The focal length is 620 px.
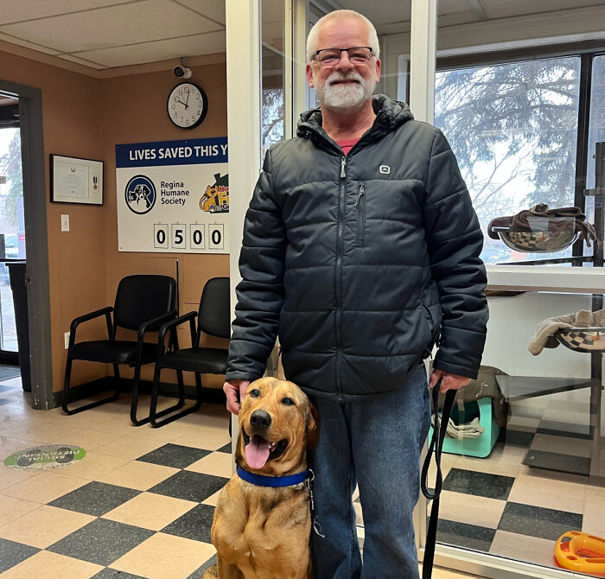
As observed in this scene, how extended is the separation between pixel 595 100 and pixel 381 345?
3.80 feet

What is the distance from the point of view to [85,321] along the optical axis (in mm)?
4547

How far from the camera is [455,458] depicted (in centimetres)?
237

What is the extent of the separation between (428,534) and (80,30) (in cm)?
329

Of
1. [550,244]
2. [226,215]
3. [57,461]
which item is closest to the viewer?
[550,244]

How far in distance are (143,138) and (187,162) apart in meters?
0.45

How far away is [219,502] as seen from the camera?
1.68 m

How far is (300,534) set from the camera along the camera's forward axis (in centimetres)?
160

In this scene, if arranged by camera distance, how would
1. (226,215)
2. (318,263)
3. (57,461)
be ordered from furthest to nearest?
(226,215) > (57,461) > (318,263)

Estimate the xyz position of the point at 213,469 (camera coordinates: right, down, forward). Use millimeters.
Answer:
(-466, 939, 3250)

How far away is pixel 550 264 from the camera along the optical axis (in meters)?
2.10

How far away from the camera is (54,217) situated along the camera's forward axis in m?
4.29

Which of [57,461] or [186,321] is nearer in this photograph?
[57,461]

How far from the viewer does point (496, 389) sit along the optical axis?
91.1 inches

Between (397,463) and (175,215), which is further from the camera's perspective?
(175,215)

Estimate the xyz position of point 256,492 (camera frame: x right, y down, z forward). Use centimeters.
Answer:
(-12, 52, 161)

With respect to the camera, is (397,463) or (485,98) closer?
(397,463)

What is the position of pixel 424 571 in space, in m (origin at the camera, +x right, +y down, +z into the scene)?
(0.35, 0.81, 1.78)

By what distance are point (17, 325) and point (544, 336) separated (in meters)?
3.95

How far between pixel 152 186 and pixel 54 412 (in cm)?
170

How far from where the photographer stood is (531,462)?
7.52 ft

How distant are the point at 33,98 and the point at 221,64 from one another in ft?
4.13

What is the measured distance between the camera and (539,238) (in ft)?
6.96
